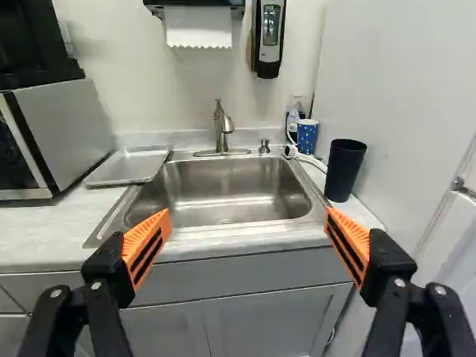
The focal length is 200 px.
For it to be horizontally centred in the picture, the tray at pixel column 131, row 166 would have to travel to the right.
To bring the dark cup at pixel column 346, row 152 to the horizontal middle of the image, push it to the left.
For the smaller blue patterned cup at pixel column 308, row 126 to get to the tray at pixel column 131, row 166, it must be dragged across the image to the left.
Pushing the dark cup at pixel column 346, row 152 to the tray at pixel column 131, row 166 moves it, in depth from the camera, farther
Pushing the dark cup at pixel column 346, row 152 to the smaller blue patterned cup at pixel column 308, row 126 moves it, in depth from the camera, farther
